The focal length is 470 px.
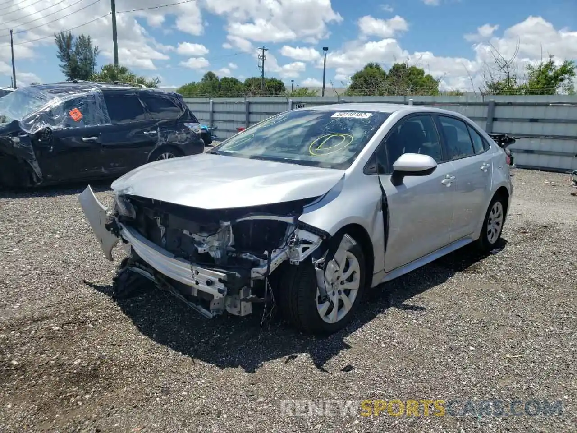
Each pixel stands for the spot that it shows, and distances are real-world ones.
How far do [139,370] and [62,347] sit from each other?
25.1 inches

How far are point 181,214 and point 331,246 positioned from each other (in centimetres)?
104

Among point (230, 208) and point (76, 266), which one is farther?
point (76, 266)

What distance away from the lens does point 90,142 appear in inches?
307

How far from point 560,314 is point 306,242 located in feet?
8.07

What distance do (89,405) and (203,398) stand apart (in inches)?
24.4

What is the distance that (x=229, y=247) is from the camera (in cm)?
296

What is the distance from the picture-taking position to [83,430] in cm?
239

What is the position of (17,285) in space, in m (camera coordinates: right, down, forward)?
(-2.37, 0.60, 4.09)

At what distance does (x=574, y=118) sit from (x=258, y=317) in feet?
38.0

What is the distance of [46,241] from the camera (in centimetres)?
532

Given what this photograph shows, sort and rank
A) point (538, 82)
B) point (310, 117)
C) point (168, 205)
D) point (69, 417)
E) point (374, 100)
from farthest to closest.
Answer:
point (538, 82)
point (374, 100)
point (310, 117)
point (168, 205)
point (69, 417)

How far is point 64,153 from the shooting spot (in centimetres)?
757

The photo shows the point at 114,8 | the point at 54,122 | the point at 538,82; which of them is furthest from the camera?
the point at 114,8

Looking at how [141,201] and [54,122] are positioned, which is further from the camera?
[54,122]

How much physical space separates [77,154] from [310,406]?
656 centimetres

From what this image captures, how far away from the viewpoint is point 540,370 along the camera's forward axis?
3086 mm

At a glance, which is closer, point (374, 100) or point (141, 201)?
point (141, 201)

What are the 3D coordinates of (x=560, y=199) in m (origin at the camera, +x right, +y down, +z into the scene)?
(5.31, -0.33, 9.10)

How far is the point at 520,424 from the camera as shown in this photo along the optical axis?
8.38 ft

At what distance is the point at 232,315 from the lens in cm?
364

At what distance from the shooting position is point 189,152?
9109 mm

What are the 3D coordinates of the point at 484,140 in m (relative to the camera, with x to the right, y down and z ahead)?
(2.26, -0.88, 5.38)
